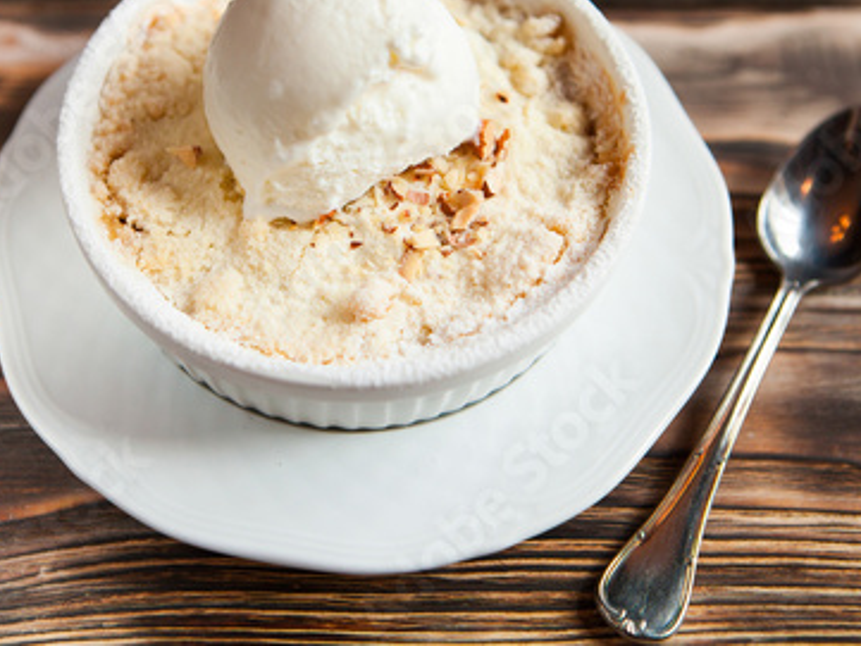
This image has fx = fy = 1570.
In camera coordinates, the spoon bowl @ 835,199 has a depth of 14.7 inches.
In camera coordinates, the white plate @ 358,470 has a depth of 12.4 inches.
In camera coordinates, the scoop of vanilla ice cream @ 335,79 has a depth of 12.0 inches.
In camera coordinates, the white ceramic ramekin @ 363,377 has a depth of 11.6 inches.
